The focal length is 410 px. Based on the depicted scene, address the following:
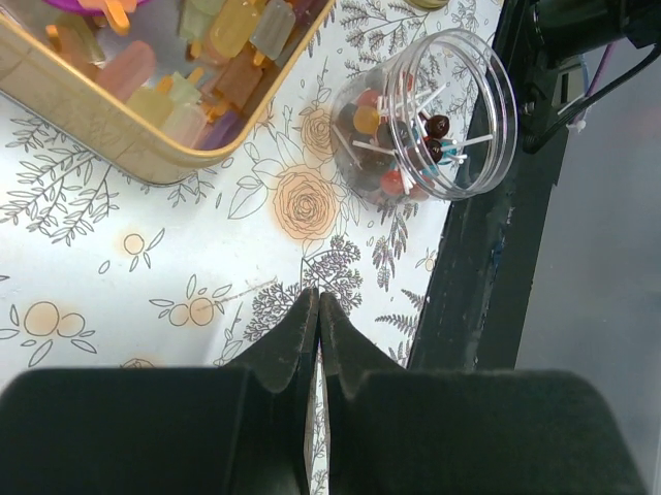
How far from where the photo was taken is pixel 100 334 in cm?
16.2

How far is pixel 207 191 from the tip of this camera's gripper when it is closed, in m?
0.079

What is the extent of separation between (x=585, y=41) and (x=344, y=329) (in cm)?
36.3

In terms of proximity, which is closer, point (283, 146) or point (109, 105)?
point (109, 105)

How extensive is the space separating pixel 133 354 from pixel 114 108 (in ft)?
0.328

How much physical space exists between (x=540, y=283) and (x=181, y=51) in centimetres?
33.4

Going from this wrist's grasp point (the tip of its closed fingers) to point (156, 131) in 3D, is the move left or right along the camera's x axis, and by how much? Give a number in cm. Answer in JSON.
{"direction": "left", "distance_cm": 5.0}

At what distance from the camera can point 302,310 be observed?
0.119 metres

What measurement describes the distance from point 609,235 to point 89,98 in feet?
1.671

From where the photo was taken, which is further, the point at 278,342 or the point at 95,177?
the point at 95,177

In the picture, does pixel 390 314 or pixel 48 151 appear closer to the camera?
pixel 48 151

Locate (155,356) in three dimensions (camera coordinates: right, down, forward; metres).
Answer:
(-0.072, 0.045, 0.173)

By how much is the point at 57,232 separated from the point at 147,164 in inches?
1.78

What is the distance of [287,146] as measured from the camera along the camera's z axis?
0.212 m

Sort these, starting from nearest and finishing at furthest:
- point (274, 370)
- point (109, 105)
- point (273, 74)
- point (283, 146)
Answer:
point (274, 370)
point (109, 105)
point (273, 74)
point (283, 146)

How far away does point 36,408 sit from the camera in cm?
3.1

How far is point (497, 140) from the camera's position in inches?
8.95

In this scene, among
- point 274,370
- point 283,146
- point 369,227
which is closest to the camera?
point 274,370

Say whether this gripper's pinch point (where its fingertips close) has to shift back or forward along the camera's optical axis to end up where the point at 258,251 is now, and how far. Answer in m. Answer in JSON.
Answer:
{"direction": "forward", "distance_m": 0.053}

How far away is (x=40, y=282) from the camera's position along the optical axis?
0.151 meters

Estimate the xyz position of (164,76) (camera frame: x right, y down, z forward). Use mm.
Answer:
(-68, -75, 172)

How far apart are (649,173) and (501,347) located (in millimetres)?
389

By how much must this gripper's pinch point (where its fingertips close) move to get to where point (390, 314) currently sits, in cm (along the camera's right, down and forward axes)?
(4.4, 2.1, 10.3)

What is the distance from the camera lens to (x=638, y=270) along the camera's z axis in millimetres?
496

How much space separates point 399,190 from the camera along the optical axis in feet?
0.723

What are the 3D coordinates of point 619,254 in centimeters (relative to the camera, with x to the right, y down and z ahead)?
(34.2, 0.3, 46.1)

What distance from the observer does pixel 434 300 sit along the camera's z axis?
0.905 feet
